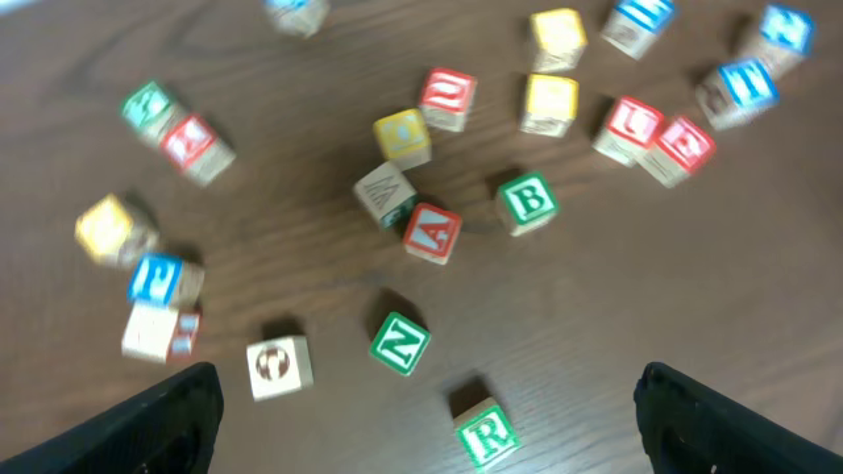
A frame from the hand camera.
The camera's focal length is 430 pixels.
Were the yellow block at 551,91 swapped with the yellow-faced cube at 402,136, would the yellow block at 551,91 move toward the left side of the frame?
yes
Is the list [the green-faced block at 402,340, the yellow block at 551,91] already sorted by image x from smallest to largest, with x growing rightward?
yes
